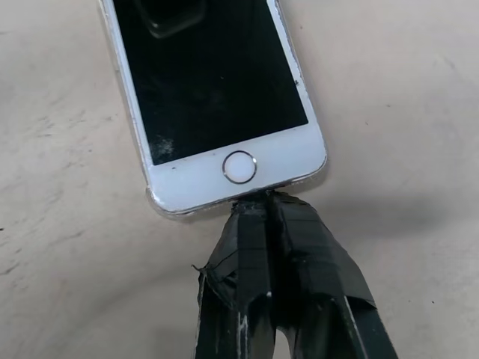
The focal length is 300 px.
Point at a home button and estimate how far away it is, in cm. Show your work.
Pixel: (239, 165)
Edge pixels: (223, 167), (255, 167)
Span in pixels = 255 - 223 = 32 px
Physical span ~ 1.0 cm
Depth = focal length * physical span / span in pixels = 300 * 1.0 / 32 = 9.4 cm
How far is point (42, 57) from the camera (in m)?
0.106
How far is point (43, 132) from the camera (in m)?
0.103
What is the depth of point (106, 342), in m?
0.095
